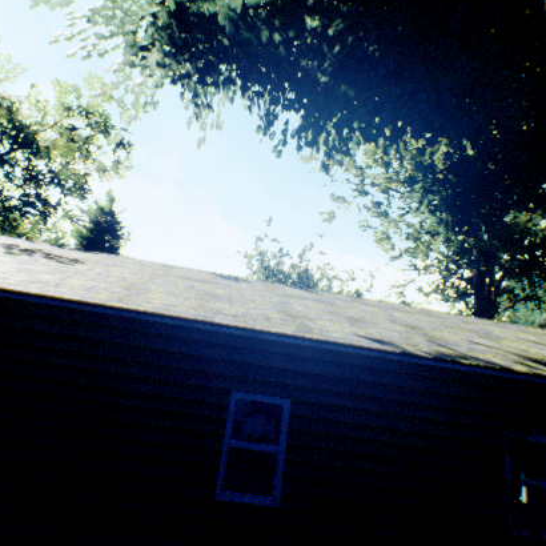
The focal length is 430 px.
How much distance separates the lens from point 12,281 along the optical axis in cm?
661

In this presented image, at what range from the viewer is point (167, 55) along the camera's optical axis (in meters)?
8.83

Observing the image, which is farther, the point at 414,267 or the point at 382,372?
the point at 414,267

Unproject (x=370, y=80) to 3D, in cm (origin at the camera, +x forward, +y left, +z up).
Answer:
(857, -207, 408)

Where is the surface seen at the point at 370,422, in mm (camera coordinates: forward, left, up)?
(7915, -1704, -2568)

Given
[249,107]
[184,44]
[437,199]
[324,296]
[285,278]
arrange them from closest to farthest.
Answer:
[184,44] → [249,107] → [437,199] → [324,296] → [285,278]

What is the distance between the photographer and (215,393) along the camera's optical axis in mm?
7578

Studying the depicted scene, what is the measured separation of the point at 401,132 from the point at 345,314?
13.5ft

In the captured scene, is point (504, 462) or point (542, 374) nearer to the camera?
point (542, 374)

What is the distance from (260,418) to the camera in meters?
17.3

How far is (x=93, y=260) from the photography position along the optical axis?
35.7 ft

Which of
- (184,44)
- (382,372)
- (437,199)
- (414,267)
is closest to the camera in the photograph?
(382,372)

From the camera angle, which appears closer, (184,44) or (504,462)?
(504,462)

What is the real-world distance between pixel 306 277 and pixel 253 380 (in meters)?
42.8

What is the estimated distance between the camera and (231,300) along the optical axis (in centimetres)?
871

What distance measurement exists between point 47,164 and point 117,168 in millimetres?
3627

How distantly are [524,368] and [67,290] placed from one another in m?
7.53

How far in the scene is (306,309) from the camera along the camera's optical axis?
369 inches

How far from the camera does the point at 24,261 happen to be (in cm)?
867

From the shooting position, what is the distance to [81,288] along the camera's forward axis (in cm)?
710

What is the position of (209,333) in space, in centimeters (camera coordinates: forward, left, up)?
(778, 114, -104)

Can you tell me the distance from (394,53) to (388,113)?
1480 mm

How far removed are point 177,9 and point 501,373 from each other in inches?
374
